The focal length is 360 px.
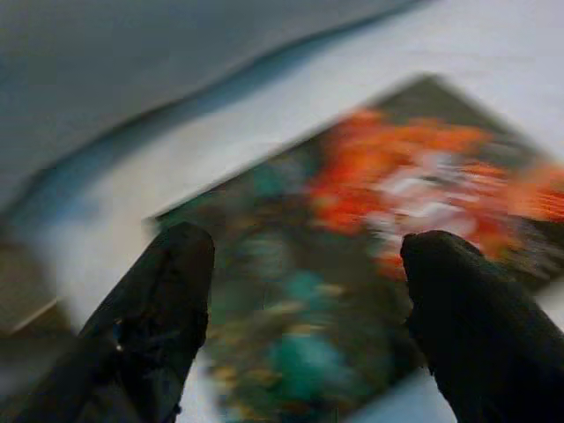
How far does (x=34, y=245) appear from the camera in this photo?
0.851 feet

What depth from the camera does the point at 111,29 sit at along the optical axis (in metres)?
0.18

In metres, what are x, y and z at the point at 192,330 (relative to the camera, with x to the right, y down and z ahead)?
(-0.020, 0.027, 0.080)

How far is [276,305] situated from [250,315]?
0.01m

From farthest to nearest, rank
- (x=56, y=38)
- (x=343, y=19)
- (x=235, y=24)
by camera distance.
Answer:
(x=343, y=19) > (x=235, y=24) > (x=56, y=38)

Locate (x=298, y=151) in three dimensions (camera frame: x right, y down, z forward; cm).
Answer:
(1.1, -3.7, 22.9)

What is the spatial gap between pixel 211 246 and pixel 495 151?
0.596 ft

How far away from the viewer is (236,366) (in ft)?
0.59

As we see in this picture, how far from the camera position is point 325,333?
178 millimetres

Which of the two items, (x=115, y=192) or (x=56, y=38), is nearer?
(x=56, y=38)

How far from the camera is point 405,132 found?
0.717 ft

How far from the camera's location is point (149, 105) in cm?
25.0

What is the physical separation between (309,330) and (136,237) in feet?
0.41

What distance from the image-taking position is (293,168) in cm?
22.4

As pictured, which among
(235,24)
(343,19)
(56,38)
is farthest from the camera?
(343,19)

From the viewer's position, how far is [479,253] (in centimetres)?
8.2

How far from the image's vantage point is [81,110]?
223 millimetres

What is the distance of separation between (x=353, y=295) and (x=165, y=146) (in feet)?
0.53

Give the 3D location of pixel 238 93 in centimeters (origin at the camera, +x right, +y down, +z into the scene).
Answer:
(-3.1, -8.5, 26.2)

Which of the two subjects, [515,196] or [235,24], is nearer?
[515,196]

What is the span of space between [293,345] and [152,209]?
0.12 m

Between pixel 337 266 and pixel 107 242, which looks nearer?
pixel 337 266

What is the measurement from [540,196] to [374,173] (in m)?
0.09
